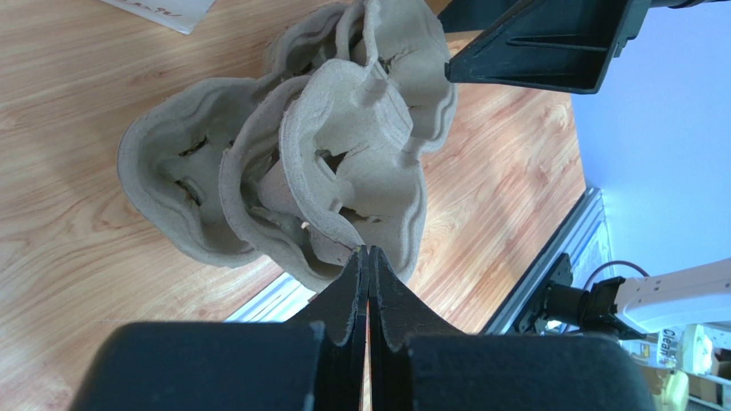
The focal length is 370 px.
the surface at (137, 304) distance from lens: 252 mm
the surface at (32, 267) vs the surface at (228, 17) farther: the surface at (228, 17)
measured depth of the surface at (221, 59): 277 mm
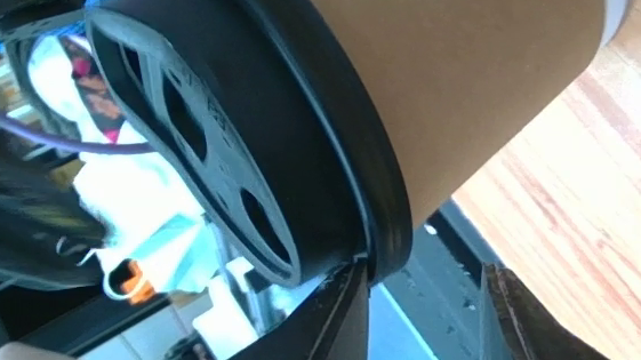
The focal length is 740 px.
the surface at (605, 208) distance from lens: 226 mm
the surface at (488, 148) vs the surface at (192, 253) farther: the surface at (192, 253)
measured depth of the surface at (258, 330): 1024 mm
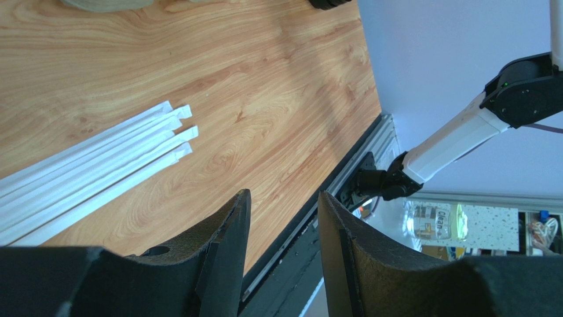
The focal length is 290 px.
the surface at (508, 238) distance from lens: 2251 mm
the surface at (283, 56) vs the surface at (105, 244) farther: the surface at (283, 56)
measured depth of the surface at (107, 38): 283 mm
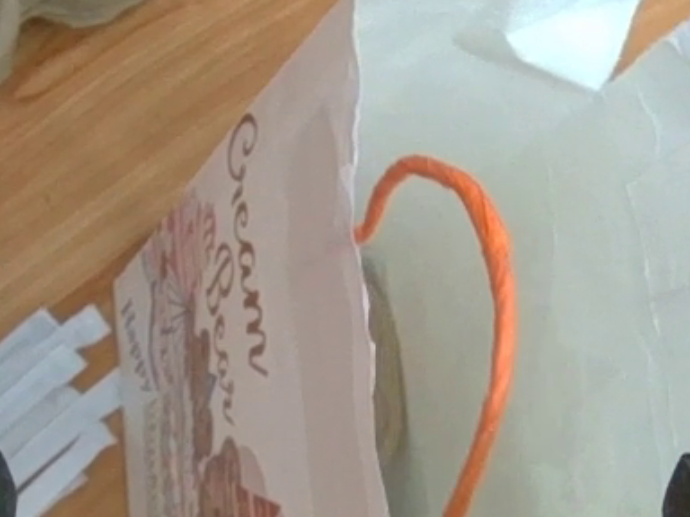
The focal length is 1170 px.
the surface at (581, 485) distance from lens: 388 mm
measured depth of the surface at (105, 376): 501 mm
